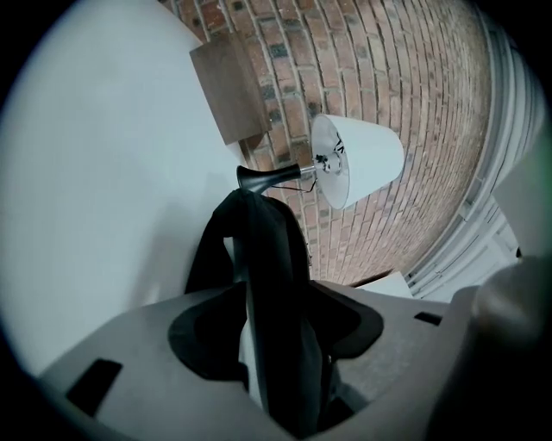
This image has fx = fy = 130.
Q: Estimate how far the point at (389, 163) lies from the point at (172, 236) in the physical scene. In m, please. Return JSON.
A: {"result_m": 0.345}
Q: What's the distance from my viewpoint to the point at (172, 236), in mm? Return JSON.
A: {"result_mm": 90}
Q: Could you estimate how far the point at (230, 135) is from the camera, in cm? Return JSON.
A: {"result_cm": 21.4}
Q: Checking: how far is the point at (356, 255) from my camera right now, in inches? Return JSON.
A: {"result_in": 31.9}
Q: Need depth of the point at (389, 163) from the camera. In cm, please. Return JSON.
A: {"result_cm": 19.6}
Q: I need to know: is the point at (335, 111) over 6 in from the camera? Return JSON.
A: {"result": true}
